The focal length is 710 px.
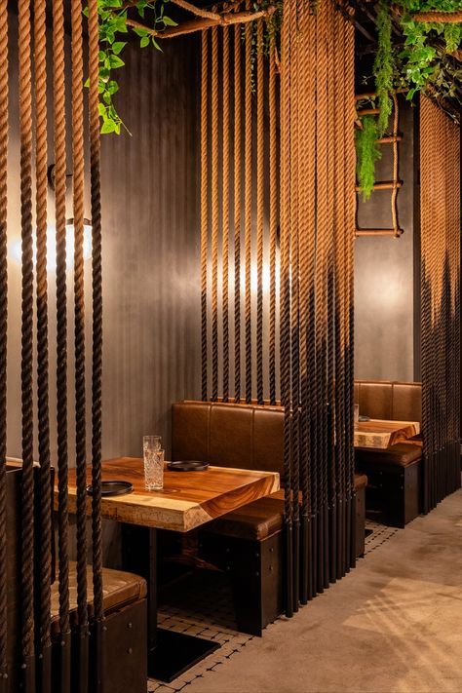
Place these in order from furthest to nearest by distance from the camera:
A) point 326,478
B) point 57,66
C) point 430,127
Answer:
point 430,127, point 326,478, point 57,66

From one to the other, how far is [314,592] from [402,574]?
65cm

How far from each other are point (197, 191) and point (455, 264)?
2.90 meters

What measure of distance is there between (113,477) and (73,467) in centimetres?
49

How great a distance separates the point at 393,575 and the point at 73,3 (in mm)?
3241

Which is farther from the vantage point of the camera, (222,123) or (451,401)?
(451,401)

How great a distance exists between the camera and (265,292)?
512 cm

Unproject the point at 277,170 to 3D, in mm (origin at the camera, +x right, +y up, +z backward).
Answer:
(325, 1237, -5000)

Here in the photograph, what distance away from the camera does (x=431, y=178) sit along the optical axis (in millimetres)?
5734

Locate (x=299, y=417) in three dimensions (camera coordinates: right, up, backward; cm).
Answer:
(35, -36, -365)

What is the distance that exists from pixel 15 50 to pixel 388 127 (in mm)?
4072

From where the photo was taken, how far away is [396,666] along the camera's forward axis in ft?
9.42

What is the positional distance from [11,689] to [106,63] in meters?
2.67

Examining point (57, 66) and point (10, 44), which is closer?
point (57, 66)

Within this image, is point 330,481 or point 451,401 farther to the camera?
point 451,401

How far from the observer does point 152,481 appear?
2844 millimetres

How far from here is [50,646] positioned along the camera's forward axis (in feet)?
6.57

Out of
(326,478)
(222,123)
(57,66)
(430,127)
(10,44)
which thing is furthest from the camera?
(430,127)

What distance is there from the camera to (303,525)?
3.60 metres

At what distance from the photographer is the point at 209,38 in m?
4.41

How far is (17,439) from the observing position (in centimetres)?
317

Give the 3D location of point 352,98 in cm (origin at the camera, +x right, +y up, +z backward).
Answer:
(70, 143, -413)

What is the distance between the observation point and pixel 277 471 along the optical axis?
12.4ft
